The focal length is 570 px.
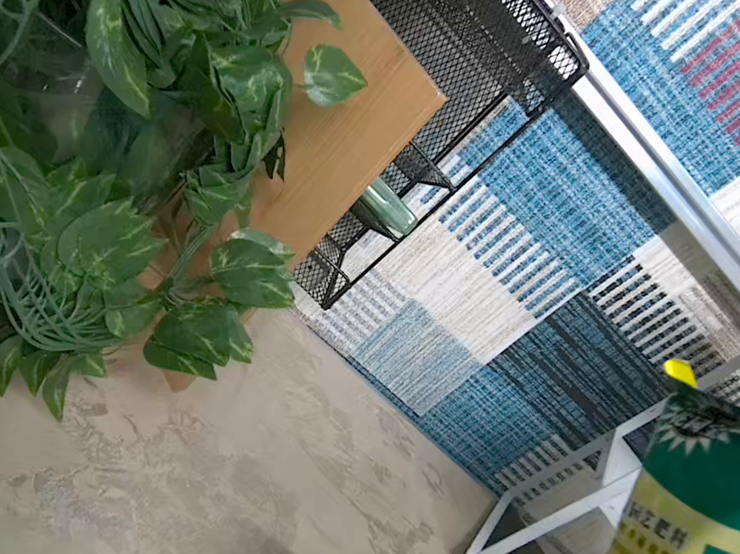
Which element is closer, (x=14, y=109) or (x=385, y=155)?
(x=14, y=109)

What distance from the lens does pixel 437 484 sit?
68.6 cm

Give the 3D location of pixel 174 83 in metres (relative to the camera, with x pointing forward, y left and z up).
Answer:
(0.243, 0.084, 0.076)

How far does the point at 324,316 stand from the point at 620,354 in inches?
14.26

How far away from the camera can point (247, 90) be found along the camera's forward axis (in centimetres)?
26.2

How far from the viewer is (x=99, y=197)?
0.808ft

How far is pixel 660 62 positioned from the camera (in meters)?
0.58

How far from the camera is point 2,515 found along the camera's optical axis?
0.30 m

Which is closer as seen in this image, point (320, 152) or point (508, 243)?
point (320, 152)

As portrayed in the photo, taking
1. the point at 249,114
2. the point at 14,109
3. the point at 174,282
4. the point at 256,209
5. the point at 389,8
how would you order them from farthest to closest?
the point at 389,8 > the point at 256,209 > the point at 174,282 > the point at 249,114 > the point at 14,109

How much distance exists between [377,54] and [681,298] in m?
0.49

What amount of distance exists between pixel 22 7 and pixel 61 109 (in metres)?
0.04

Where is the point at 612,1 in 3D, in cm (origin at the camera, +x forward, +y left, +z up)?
(56.2, -21.3, 22.9)

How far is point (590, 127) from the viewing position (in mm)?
614

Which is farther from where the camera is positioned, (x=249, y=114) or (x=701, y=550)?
(x=249, y=114)

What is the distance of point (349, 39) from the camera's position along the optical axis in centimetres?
37.8

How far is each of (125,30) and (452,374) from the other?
1.982 feet

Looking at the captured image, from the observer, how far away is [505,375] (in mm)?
740

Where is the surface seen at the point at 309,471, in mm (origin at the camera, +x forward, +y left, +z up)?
(530, 60, -175)

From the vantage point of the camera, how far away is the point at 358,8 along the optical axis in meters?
0.38

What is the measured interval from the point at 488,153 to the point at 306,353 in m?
0.29

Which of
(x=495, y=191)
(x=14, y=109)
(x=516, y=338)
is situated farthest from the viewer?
(x=516, y=338)

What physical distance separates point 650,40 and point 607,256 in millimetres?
206
